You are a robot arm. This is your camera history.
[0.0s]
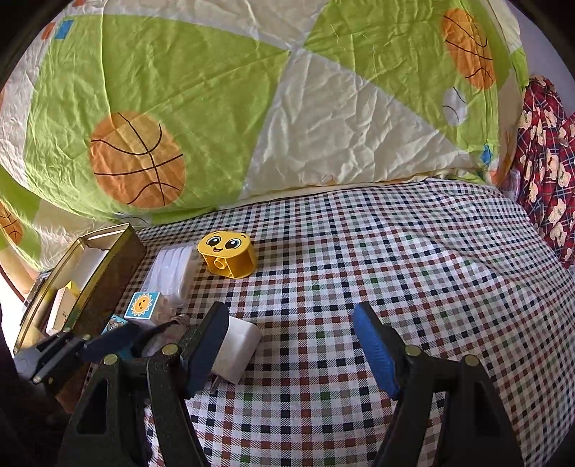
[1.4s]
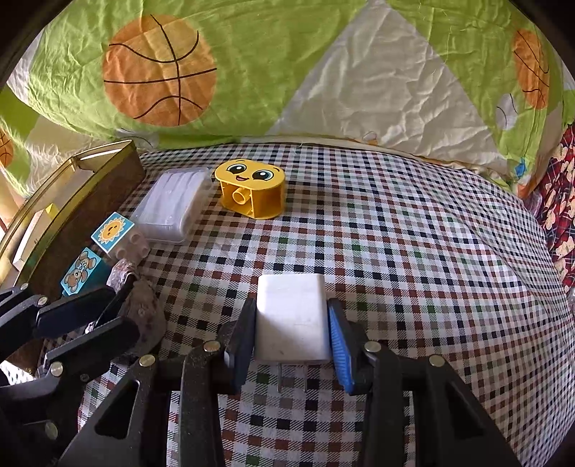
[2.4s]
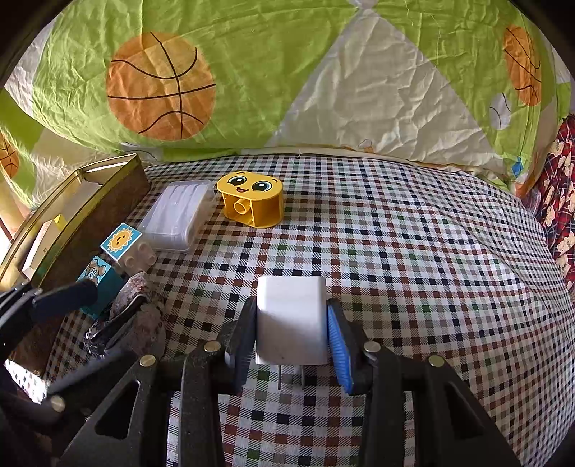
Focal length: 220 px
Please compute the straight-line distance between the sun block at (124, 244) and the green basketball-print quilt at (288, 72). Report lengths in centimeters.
About 22.5cm
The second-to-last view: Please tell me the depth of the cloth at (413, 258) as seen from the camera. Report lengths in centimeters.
About 15.4cm
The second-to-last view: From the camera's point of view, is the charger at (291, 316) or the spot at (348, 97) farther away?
The spot at (348, 97)
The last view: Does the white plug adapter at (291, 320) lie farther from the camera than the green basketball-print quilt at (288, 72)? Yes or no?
No
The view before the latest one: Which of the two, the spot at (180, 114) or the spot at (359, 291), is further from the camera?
The spot at (180, 114)
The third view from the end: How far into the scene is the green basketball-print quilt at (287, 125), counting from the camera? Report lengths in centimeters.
About 23.7cm
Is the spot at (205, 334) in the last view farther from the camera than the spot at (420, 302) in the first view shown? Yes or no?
No
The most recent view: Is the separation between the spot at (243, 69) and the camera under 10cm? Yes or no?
No
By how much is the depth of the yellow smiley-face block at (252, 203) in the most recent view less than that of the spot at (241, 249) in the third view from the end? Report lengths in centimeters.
3.6cm
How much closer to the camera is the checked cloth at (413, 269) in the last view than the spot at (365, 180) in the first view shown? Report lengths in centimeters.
14.4cm
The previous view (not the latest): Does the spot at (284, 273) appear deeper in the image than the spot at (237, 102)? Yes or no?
No
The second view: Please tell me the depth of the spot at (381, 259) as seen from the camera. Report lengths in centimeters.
About 15.3cm
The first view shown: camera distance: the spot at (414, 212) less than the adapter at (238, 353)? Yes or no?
No
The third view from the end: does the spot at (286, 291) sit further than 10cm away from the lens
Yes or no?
Yes
